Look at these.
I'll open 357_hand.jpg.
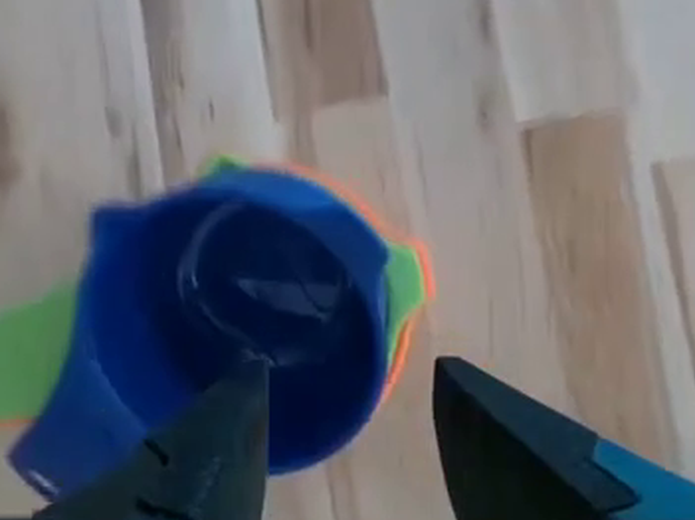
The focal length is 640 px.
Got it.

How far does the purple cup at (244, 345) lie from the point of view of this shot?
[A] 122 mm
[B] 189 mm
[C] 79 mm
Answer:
[B]
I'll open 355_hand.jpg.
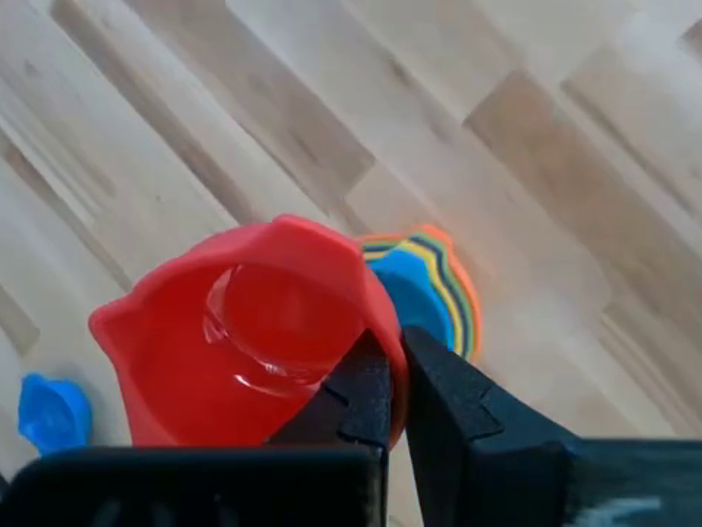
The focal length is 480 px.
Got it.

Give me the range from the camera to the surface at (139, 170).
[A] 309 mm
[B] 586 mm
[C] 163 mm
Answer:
[A]
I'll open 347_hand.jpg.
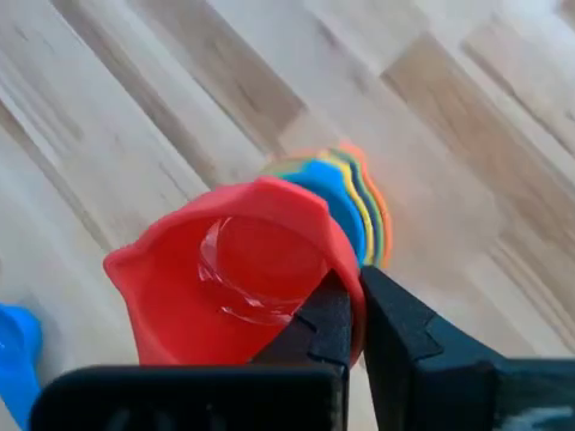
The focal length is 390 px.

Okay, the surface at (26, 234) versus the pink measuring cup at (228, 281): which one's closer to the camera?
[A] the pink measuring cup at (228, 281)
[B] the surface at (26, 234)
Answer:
[A]
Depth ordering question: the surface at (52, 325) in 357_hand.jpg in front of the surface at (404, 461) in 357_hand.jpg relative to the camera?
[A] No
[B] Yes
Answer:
[B]
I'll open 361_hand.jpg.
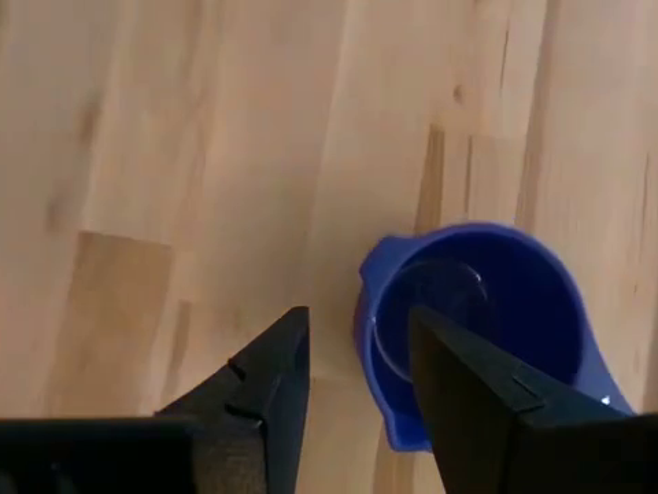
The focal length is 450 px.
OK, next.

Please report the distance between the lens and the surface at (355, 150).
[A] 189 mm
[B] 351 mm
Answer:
[A]
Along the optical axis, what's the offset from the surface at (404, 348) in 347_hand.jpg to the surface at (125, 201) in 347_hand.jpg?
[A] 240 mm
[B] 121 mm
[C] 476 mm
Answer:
[A]
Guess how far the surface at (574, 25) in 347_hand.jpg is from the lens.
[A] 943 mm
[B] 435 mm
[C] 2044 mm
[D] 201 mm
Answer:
[D]
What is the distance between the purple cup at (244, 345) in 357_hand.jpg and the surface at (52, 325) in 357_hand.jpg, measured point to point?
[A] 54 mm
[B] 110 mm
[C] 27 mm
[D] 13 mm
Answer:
[A]
